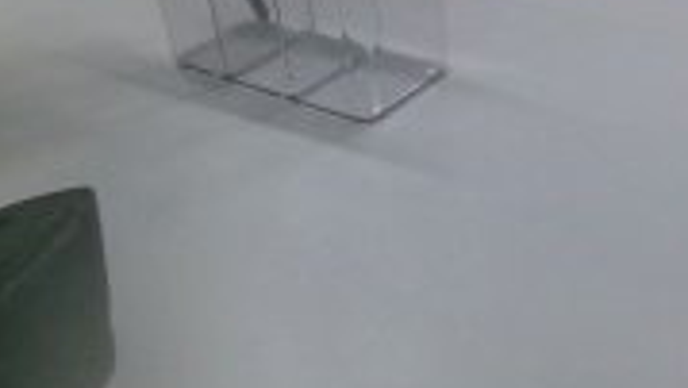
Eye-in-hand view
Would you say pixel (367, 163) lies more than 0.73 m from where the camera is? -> No.
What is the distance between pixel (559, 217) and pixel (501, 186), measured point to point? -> 0.027 m.
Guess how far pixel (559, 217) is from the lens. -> 0.271 m.
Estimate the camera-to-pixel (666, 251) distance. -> 0.249 m.
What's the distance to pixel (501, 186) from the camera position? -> 0.291 m.
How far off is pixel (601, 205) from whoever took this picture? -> 0.273 m.
